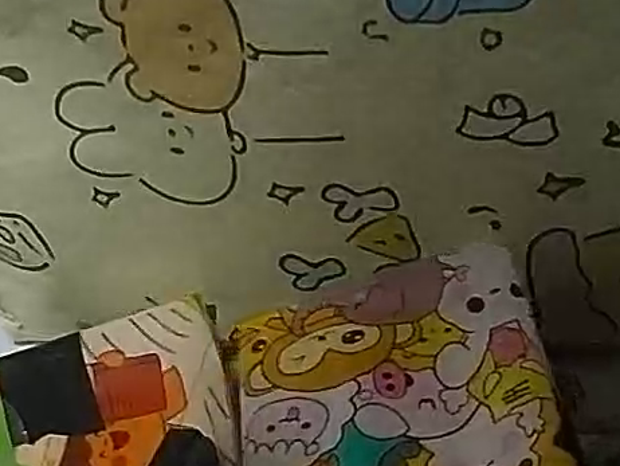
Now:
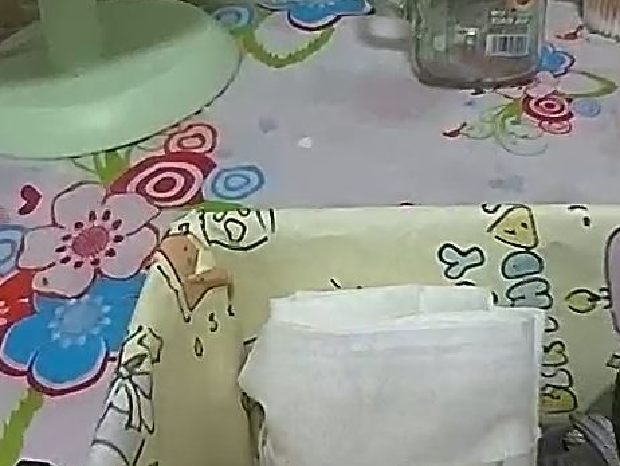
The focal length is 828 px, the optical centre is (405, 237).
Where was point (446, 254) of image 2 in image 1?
out of view
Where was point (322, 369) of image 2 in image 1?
out of view
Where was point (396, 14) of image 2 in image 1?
out of view
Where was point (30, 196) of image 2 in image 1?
out of view
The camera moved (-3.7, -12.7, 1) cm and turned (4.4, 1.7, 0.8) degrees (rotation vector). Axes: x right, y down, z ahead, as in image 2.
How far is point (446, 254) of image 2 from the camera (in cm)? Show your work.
Match in image 1: out of view, so can't triangulate
Estimated depth ~ 21.1 cm
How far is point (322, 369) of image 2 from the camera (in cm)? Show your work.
Match in image 1: out of view, so can't triangulate
Estimated depth ~ 19.5 cm
